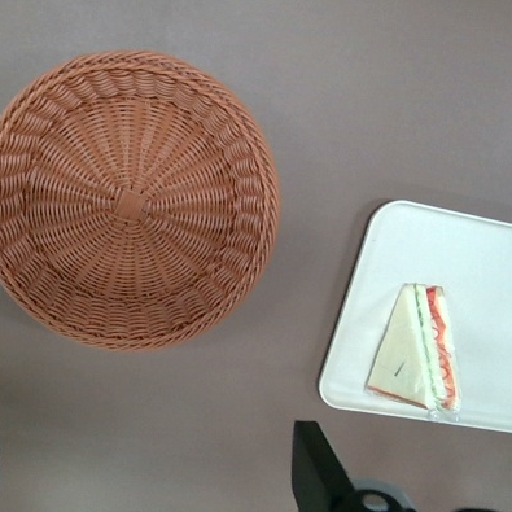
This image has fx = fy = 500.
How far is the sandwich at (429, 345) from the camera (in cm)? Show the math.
Real size ≈ 12.2 cm
Edges: (408, 403), (445, 305)
Size in the image = √((445 − 408)² + (403 − 305)²) = 105 px
Distance from the camera = focal length × real size ÷ size in the image = 500 × 12.2 ÷ 105 = 58.1 cm
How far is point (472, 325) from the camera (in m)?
0.619
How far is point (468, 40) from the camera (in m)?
0.522
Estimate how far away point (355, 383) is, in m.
0.626
